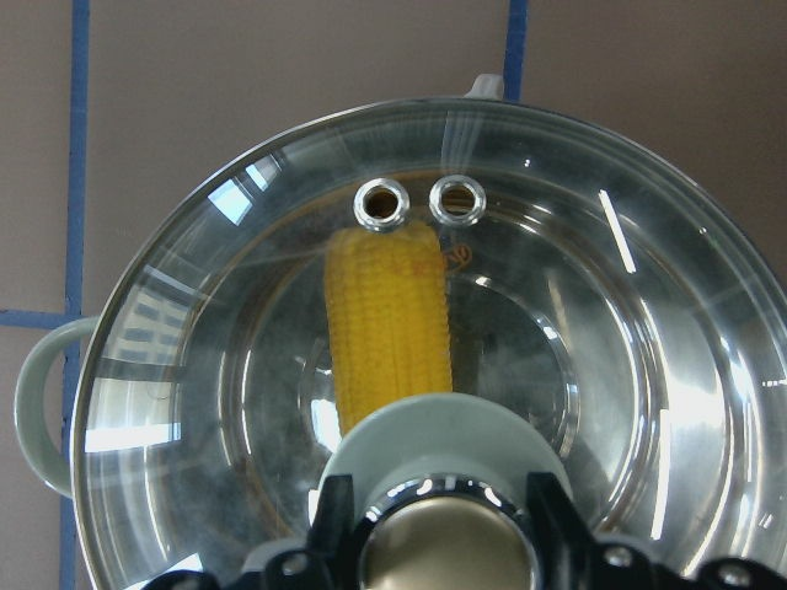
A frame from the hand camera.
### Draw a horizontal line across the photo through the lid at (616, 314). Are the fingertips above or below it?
Below

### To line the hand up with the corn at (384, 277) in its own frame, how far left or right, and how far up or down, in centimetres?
1.7 centimetres to the left, 6.0 centimetres up

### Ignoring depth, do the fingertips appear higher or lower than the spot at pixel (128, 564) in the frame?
Higher

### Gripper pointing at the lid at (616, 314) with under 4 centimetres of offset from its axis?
No

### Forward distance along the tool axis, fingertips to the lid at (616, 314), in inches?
3.4 inches

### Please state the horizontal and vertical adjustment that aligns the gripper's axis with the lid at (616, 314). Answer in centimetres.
8.1 centimetres to the right, 4.3 centimetres up

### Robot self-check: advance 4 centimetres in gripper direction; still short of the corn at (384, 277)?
Yes

